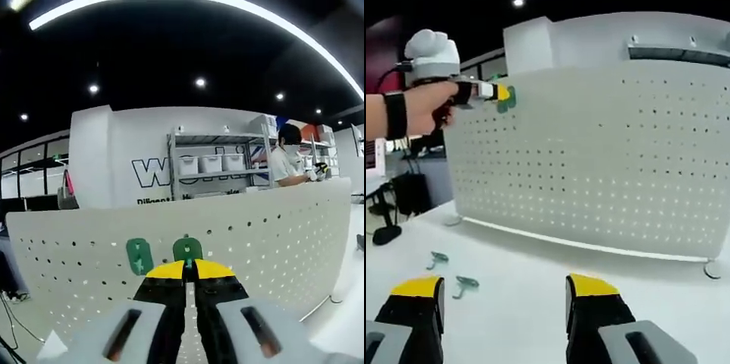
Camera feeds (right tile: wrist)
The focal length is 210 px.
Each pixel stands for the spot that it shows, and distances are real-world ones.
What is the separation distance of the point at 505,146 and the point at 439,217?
35.2 cm

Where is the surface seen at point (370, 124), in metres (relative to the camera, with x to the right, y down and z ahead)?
(-0.191, -0.066, 0.160)

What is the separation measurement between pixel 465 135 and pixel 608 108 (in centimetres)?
35.1

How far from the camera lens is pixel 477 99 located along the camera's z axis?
0.29m

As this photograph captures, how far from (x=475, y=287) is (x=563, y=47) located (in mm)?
3007

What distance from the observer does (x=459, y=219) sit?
0.58 meters

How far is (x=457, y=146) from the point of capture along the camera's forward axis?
1.690 feet

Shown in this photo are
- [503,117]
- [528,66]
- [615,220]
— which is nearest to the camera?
[615,220]

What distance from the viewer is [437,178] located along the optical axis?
7.351ft

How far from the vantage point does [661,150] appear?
0.33 meters

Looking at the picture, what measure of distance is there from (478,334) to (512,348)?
2.10 inches

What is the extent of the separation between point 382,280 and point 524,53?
2953 mm

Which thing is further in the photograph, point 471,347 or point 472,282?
point 472,282

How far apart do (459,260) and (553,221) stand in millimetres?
223

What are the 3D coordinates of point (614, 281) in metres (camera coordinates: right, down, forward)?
(0.126, 0.173, 0.330)

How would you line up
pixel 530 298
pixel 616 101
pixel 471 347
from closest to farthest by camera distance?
pixel 471 347 < pixel 530 298 < pixel 616 101

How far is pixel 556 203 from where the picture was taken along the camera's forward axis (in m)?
0.44

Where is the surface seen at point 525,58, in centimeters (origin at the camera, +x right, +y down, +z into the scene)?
(-22.9, -169.6, 249.6)

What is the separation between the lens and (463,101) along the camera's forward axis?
269 millimetres

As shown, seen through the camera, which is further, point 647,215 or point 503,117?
point 503,117

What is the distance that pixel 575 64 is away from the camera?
98.78 inches

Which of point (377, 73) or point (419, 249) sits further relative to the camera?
point (377, 73)

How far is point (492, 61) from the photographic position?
3462 mm
